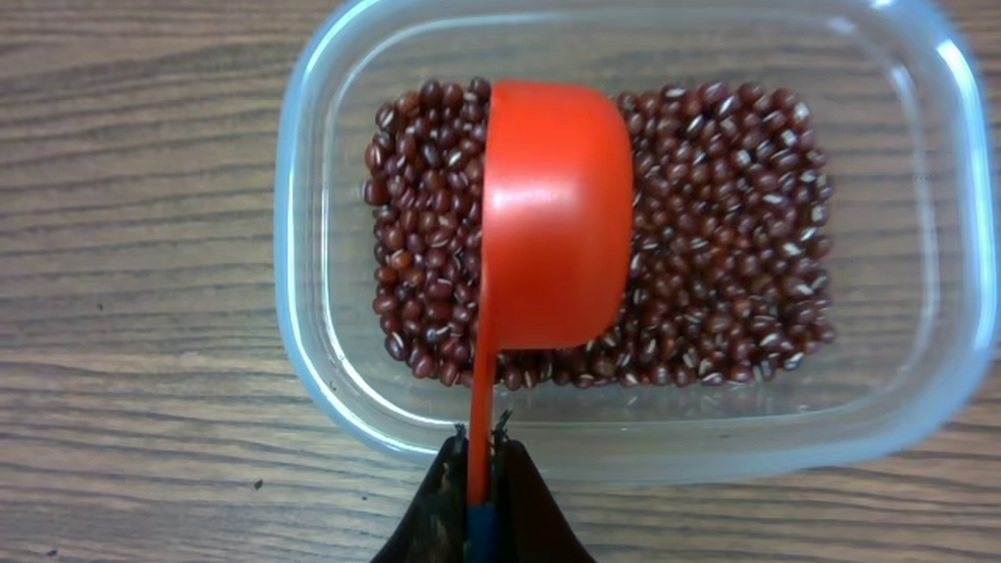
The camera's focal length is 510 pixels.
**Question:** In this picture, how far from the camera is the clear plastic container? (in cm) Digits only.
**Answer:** 18.8

